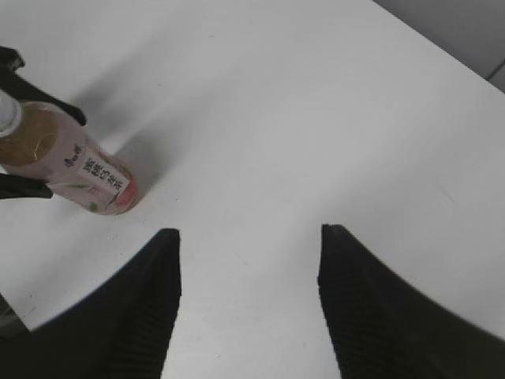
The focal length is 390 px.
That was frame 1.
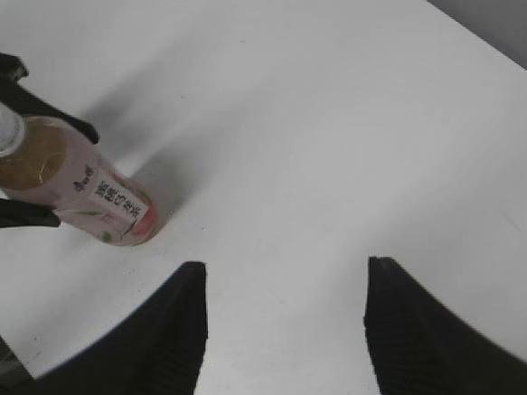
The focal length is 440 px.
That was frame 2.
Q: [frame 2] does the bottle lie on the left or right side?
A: left
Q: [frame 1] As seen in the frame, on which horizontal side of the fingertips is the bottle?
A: left
